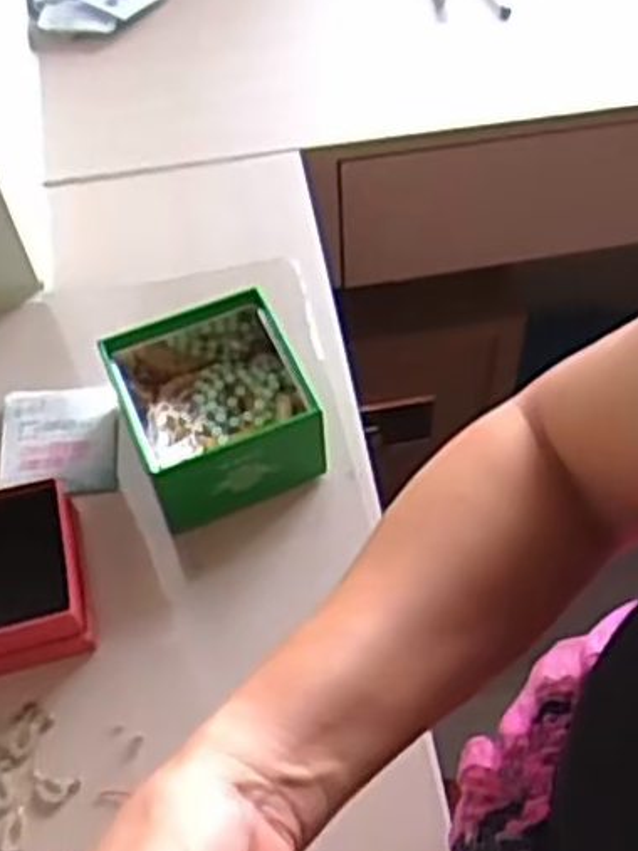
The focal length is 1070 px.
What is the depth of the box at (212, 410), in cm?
64.6
